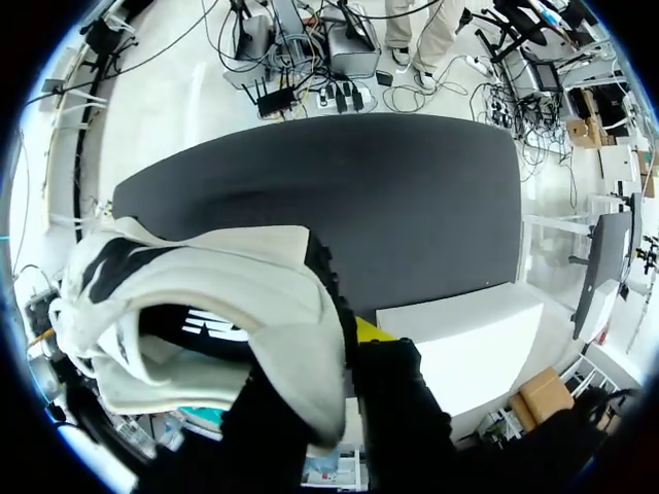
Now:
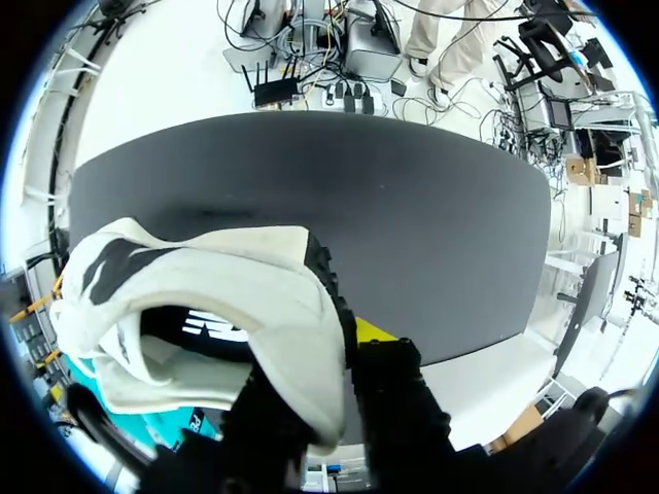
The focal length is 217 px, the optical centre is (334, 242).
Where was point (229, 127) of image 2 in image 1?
[239, 140]
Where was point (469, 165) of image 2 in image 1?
[414, 135]
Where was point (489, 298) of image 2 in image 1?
[460, 243]
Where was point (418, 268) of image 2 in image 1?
[382, 217]
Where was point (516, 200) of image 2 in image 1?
[471, 156]
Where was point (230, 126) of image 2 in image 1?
[239, 140]
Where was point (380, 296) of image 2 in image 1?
[356, 241]
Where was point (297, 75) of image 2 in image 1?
[291, 84]
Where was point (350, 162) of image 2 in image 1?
[320, 150]
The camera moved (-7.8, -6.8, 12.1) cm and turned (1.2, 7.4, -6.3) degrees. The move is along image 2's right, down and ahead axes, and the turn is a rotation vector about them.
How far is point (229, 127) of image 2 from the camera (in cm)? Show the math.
Match in image 1: (239, 140)
Lens distortion: too large to triangulate
Depth by eye ≈ 24.1 cm
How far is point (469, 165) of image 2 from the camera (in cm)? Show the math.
Match in image 1: (414, 135)
Lens distortion: too large to triangulate
Depth by eye ≈ 27.6 cm
